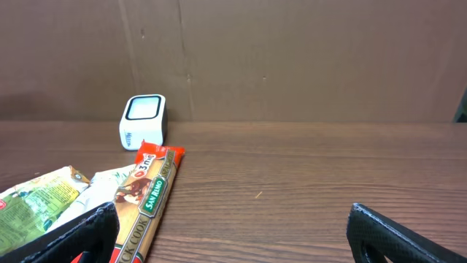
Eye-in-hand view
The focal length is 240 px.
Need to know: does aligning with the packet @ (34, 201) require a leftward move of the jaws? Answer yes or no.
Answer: yes
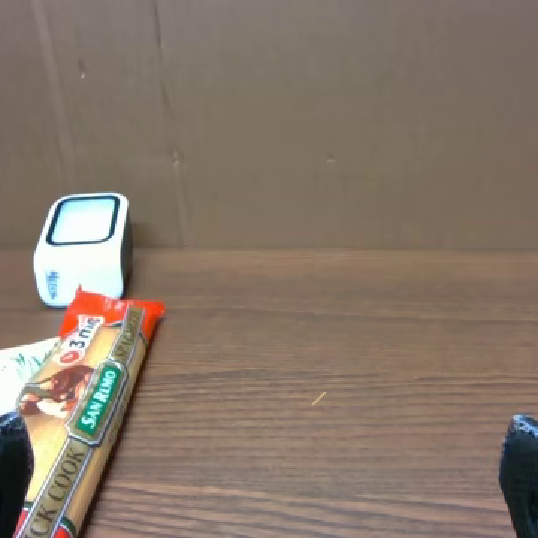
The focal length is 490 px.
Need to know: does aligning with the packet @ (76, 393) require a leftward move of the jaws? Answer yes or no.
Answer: yes
